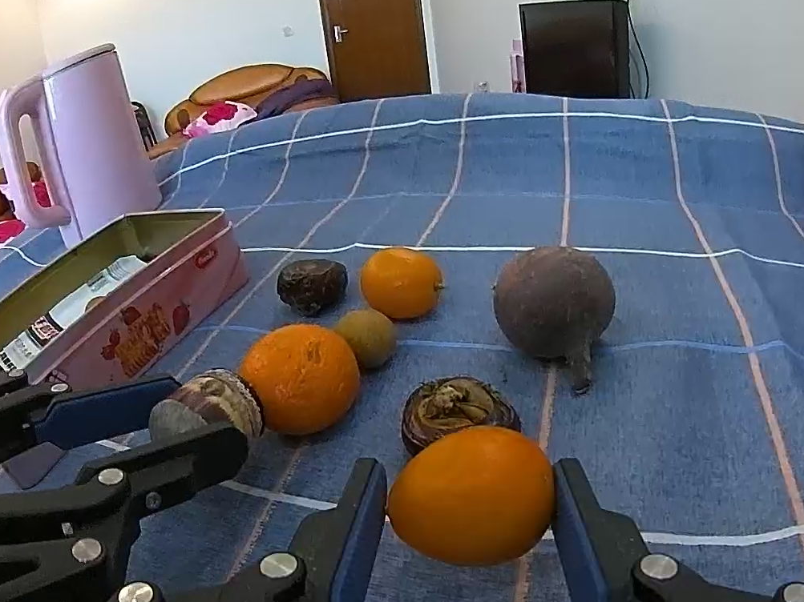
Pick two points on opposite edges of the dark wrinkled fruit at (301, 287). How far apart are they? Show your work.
Real span ≈ 3.7 cm
Edges: (276, 287), (346, 287)
Apparent span = 346 - 276 = 70 px
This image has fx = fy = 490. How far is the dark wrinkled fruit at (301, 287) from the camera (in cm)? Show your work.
Distance = focal length · real span / apparent span = 490 · 3.7 / 70 = 25.9 cm
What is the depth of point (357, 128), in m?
0.42
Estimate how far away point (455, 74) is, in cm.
343.2
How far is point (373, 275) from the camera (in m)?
0.23
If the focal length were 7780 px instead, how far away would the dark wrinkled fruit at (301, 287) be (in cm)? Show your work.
Distance = focal length · real span / apparent span = 7780 · 3.7 / 70 = 411.2 cm
